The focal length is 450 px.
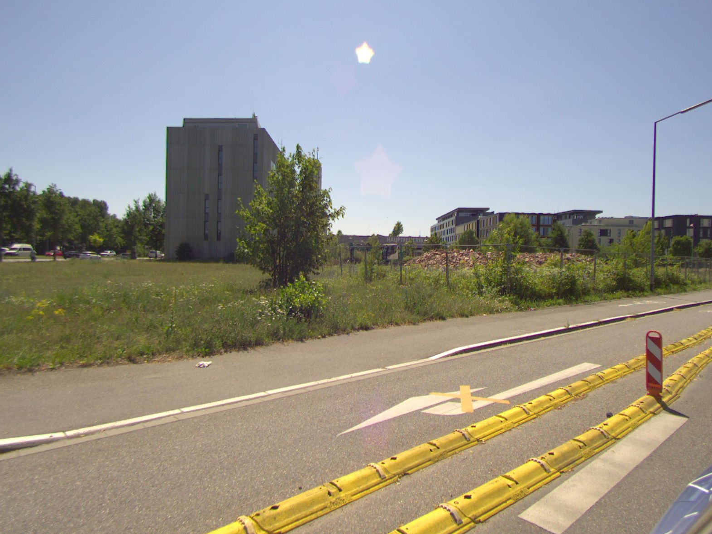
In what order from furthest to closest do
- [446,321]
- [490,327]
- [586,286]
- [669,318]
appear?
1. [586,286]
2. [669,318]
3. [446,321]
4. [490,327]

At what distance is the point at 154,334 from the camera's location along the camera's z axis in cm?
734

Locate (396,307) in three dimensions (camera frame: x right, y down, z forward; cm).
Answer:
(102, 100, 1143)

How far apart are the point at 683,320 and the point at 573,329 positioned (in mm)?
4702

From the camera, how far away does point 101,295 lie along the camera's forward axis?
10.3 metres

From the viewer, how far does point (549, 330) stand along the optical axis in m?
9.91

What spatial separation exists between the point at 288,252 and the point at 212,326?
27.9 feet

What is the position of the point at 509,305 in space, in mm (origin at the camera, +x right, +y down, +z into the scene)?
(4490, 1083, 13325)

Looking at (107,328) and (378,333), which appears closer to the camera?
(107,328)

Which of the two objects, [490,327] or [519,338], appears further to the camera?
[490,327]

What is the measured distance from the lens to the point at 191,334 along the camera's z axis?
720 cm

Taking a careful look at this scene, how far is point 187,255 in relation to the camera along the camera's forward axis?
2983 inches

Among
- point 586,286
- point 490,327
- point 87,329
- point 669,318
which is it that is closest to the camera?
point 87,329

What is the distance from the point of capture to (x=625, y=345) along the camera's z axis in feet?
27.8

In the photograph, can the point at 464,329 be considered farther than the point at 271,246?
No

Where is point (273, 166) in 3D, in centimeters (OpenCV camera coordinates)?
(-322, -378, 1735)

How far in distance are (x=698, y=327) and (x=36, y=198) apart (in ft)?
209

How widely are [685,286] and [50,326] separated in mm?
30908

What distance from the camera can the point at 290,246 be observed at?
16103mm

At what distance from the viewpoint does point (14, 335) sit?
259 inches

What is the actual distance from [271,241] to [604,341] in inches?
424

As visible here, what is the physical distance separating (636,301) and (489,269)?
6883mm

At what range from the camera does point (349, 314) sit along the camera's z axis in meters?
9.41
